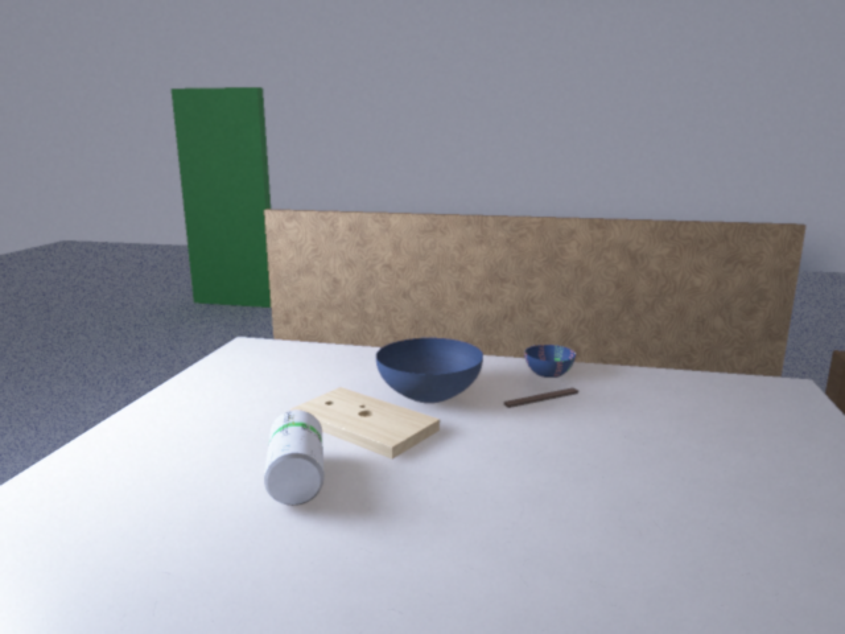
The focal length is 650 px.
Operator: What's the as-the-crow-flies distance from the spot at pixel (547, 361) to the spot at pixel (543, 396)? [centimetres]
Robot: 8.3
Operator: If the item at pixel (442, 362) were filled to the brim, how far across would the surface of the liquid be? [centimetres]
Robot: 16.7
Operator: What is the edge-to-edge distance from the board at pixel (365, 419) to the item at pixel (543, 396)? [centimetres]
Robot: 12.9
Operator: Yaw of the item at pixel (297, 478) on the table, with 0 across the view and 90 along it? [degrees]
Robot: 81
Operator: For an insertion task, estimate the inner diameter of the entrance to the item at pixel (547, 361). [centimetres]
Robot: 8.3
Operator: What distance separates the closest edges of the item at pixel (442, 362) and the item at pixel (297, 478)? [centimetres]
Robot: 15.8
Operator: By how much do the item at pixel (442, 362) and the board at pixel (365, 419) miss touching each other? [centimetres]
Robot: 2.4
